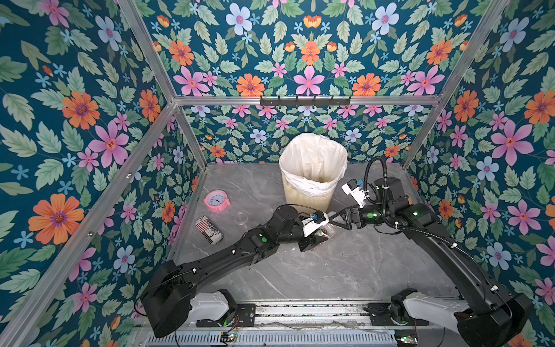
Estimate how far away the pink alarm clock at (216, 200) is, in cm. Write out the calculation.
Edge pixels: (207, 206), (225, 193)
Real size ≈ 10.4 cm
Size in the image = √((225 - 207)² + (206 - 193)²) = 22 px
Focal length ≈ 210 px
Distance from the camera = focal length × real size / size in the image = 210 × 10.4 / 22 = 99.3 cm
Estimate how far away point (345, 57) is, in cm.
82.2
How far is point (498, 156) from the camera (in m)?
0.71
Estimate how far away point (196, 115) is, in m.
1.02
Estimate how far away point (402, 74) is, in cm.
87.5
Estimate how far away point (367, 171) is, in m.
0.62
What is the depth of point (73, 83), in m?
0.54
